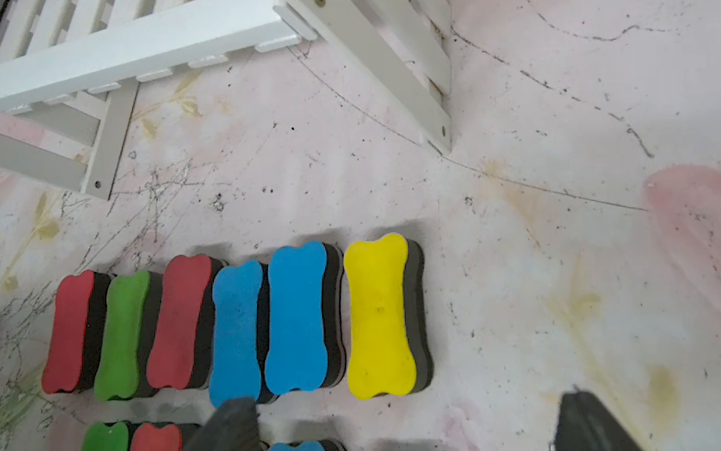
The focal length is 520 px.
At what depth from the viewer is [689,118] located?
22.8 centimetres

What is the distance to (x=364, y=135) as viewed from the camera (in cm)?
32.0

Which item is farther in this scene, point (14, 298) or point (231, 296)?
point (14, 298)

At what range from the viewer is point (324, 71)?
348 mm

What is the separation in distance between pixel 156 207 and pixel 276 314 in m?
0.157

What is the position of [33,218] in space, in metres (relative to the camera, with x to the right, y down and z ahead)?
(-0.278, -0.010, 0.476)

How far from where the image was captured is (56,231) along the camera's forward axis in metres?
0.454

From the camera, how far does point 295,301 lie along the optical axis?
0.969ft

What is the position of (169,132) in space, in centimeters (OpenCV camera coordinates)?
(-14.8, -7.1, 41.5)

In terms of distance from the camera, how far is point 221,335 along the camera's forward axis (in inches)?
12.45

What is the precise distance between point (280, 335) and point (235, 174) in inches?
4.80

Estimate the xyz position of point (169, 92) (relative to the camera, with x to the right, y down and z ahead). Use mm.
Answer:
(-155, -103, 426)

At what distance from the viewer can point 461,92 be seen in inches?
11.45

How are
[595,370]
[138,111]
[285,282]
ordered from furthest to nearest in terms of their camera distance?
[138,111]
[285,282]
[595,370]

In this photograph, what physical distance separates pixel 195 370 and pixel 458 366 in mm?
154

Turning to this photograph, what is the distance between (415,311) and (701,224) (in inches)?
5.34

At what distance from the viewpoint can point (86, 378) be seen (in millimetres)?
371

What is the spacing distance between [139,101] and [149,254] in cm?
13.0

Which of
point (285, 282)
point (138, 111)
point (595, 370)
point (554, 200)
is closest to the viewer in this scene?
point (595, 370)

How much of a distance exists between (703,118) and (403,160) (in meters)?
0.154

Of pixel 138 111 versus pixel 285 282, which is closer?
pixel 285 282

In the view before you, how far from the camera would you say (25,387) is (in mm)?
424

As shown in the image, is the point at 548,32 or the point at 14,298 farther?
the point at 14,298
